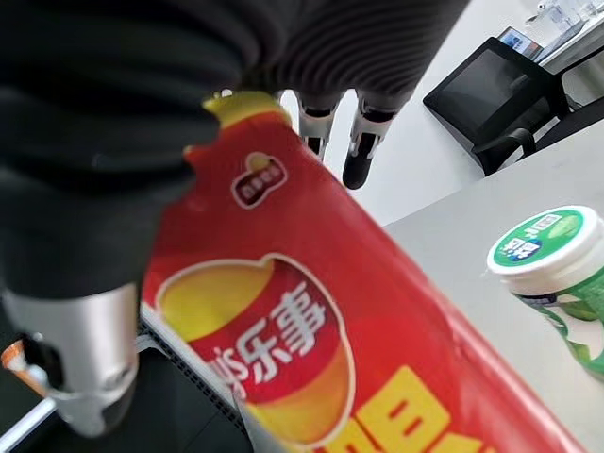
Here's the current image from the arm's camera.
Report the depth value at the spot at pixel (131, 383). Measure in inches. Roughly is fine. roughly 3 in
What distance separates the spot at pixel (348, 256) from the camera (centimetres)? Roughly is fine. roughly 7 cm
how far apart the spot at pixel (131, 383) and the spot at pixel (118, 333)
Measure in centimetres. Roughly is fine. roughly 2 cm
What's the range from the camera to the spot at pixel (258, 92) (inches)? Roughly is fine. roughly 3 in
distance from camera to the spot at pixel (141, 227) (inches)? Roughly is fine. roughly 2 in
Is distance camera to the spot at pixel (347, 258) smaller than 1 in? no
